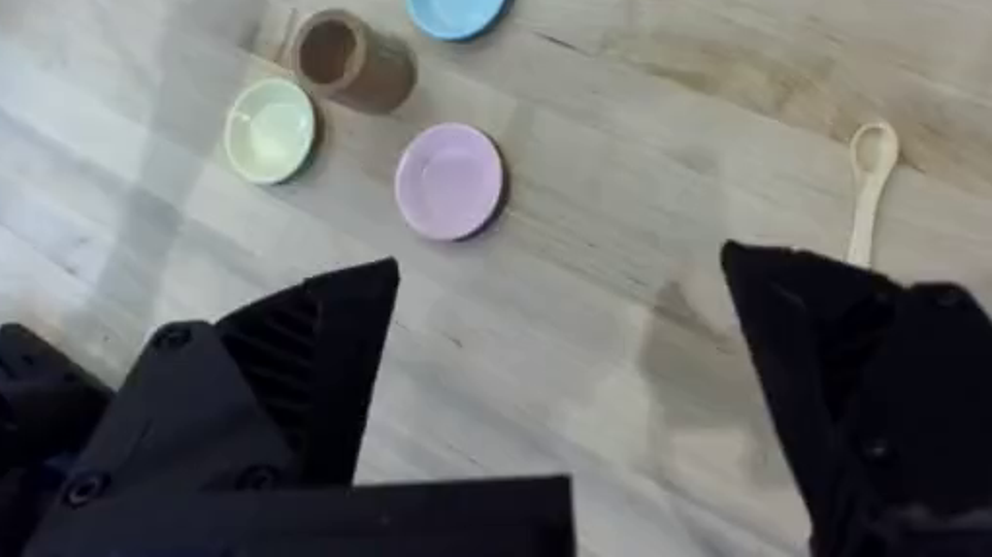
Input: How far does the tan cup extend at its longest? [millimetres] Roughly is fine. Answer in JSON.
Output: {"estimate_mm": 82}
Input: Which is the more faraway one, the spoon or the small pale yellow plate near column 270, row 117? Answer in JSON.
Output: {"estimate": "small pale yellow plate"}
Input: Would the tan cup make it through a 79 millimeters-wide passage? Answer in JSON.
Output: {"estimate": true}
